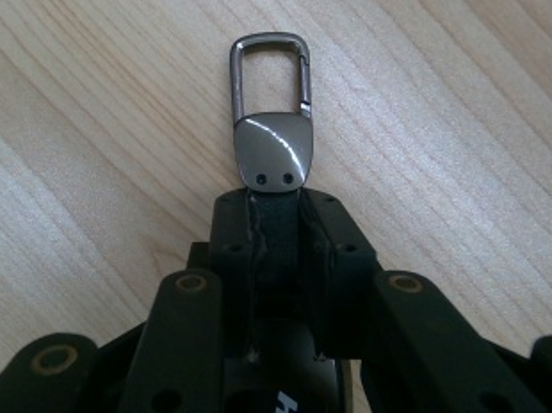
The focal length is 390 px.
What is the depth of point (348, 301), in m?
0.072
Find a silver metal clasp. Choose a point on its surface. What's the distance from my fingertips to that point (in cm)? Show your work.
Where the fingertips would meet: at (272, 221), depth: about 11.2 cm
Silver metal clasp: at (271, 132), depth: about 8.4 cm
Forward = object depth - fingertip depth = 8.4 - 11.2 = -2.8 cm
Right of the fingertips: about -0.2 cm
Down from the fingertips: about -2.1 cm
Distance = sqrt(forward^2 + right^2 + down^2) = sqrt((-2.8)^2 + (-0.2)^2 + (-2.1)^2) = 3.5 cm
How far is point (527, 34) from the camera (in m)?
0.106
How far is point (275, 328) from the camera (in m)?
0.081
